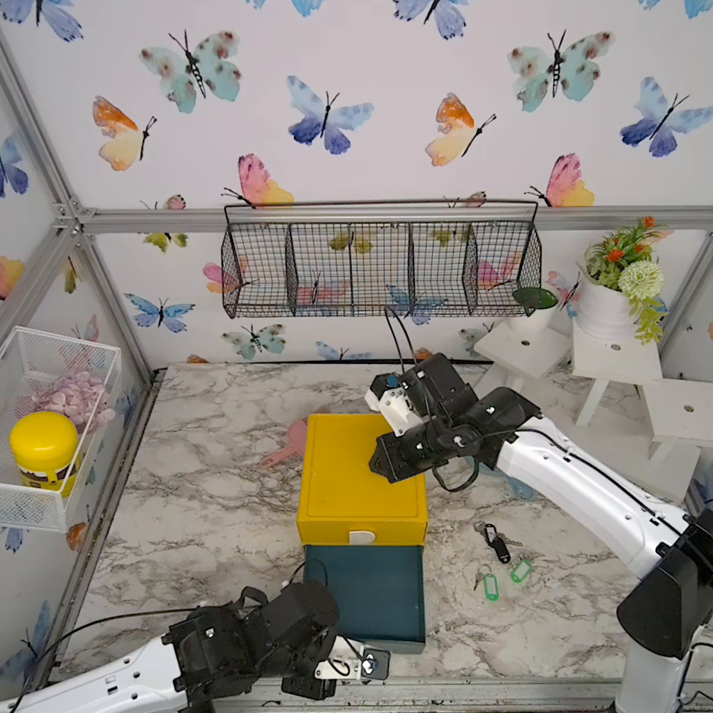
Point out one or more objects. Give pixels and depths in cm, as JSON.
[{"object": "yellow plastic drawer box", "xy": [348, 502], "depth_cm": 76.3}, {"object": "key with black tag", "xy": [500, 544], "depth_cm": 95.9}, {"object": "white pot with flowers", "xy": [621, 295], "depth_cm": 86.6}, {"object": "white stepped plant stand", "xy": [599, 362], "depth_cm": 94.0}, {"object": "blue plastic dustpan", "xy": [525, 495], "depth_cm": 100.7}, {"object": "yellow lidded jar", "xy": [45, 446], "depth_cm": 64.2}]
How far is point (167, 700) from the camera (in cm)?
48.7
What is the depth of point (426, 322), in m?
1.20
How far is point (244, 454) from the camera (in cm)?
109.4
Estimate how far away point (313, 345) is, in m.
1.25
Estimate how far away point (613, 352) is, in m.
0.96
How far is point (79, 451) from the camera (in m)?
0.66
